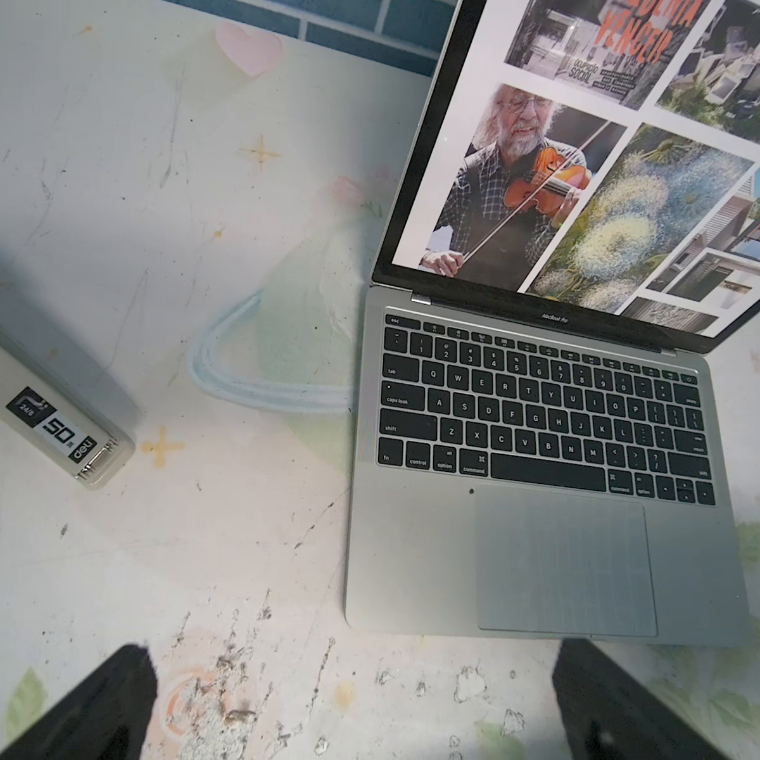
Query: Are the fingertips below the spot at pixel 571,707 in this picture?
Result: no
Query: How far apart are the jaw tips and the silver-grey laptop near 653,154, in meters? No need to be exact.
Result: 0.28
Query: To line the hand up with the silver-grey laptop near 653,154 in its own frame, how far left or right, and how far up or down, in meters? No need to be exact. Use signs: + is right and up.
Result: (0.17, 0.10)
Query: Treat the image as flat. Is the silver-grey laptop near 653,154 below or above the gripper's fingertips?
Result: above
